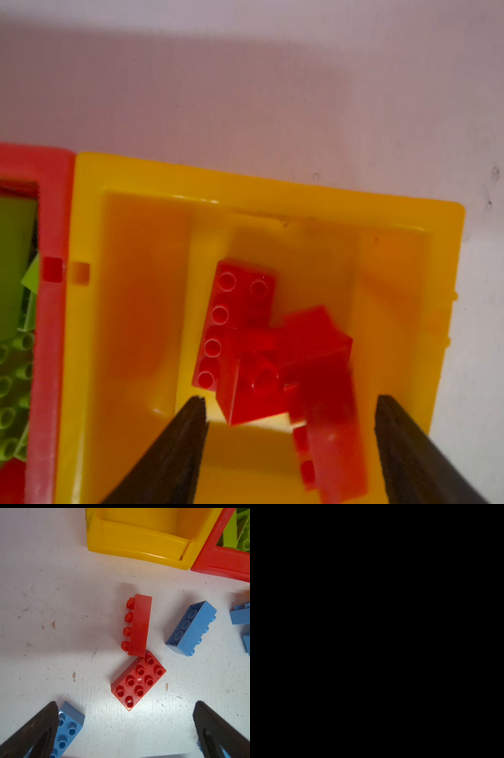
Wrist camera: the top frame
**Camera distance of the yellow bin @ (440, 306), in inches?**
3.2in.

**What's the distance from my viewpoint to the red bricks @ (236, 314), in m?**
I'd estimate 0.141m.

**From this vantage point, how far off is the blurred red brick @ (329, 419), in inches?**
Maybe 4.2in.

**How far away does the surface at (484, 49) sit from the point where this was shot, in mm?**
Roughly 139mm from the viewpoint.

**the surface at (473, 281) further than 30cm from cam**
nope

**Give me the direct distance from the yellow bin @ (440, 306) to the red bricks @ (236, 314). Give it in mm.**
That's roughly 90mm.

